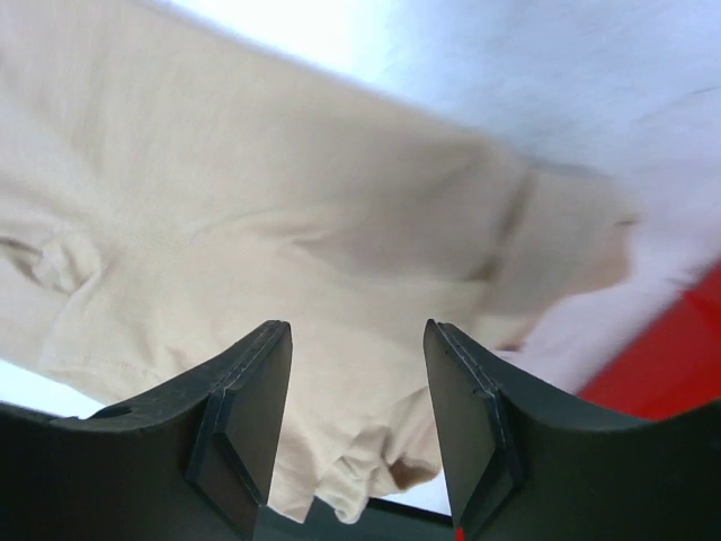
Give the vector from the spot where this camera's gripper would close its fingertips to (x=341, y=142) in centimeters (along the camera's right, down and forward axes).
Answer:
(-0.3, -6.7, 2.2)

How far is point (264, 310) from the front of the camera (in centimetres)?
22.8

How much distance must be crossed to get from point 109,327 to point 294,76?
17.2 cm

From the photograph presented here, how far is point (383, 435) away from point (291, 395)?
61 mm

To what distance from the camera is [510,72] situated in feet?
0.50

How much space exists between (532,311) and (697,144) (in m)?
0.09

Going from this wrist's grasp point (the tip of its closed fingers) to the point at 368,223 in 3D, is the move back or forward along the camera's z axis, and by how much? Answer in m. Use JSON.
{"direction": "forward", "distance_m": 0.040}

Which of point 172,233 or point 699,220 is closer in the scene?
point 699,220

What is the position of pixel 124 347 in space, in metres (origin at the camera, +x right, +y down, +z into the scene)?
(-0.131, 0.044, 0.247)

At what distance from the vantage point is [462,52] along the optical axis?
0.15m

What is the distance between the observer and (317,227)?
19.4 cm

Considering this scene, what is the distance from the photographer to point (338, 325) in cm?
22.8

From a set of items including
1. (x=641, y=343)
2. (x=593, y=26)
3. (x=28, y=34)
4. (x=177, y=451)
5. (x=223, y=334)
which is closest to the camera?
(x=177, y=451)

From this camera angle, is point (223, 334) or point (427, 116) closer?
point (427, 116)

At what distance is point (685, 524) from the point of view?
0.125ft

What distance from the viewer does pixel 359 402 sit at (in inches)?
10.19

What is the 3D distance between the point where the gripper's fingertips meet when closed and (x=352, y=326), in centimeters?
7.8

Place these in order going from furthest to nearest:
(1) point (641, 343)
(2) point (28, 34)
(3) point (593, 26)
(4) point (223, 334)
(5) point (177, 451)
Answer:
(4) point (223, 334), (1) point (641, 343), (2) point (28, 34), (3) point (593, 26), (5) point (177, 451)

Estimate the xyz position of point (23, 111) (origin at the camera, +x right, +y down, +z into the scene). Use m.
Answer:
(-0.137, -0.065, 0.179)

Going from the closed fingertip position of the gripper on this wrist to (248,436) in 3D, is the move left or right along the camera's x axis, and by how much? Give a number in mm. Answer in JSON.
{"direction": "left", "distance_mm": 22}

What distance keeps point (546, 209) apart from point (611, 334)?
0.08 metres

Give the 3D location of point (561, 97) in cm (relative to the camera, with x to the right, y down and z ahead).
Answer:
(7.1, -6.0, 15.4)

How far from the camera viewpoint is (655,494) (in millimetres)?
42

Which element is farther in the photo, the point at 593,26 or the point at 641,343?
the point at 641,343

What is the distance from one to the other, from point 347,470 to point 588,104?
0.793ft

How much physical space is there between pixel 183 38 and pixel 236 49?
19 mm

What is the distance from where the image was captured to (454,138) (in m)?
0.17
